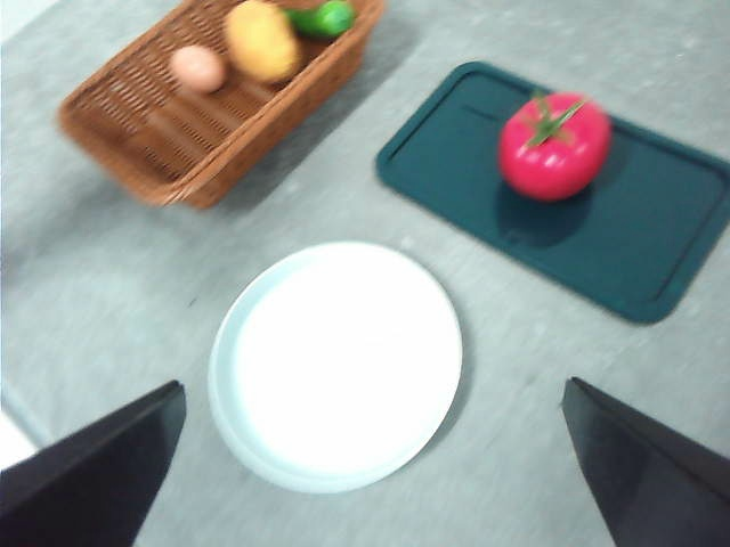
which closer to fingertip, the tomato seen at (556, 139) or the small green pepper seen at (325, 22)
Answer: The tomato
Which is closer, the tray seen at (630, 242) or the white plate seen at (335, 359), to the gripper fingertips?
Answer: The white plate
